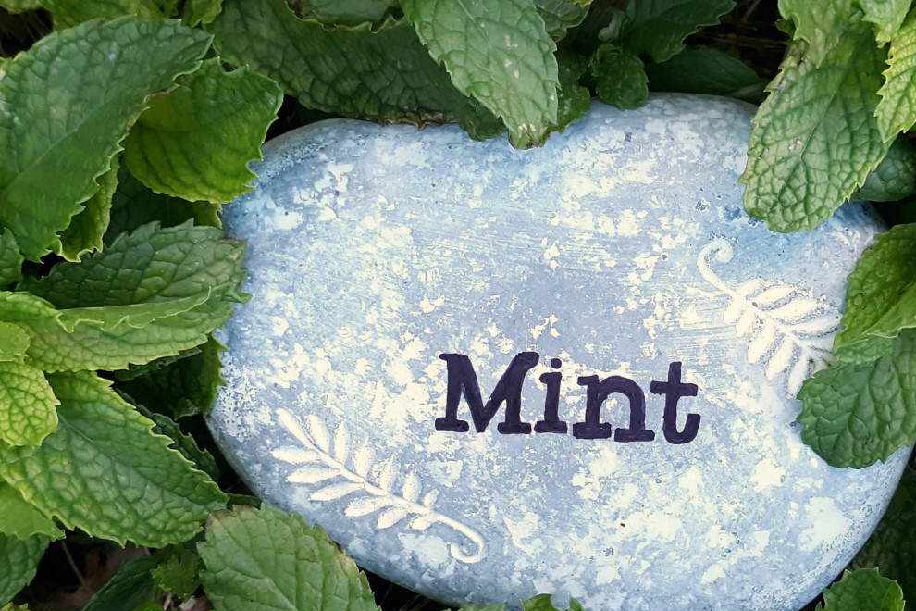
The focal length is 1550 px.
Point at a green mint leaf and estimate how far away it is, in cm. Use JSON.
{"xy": [340, 63], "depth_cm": 34.4}
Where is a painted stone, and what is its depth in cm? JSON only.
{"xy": [549, 367], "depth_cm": 34.8}
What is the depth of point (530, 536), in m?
0.35
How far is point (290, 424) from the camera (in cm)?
35.1
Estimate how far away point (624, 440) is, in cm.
34.9
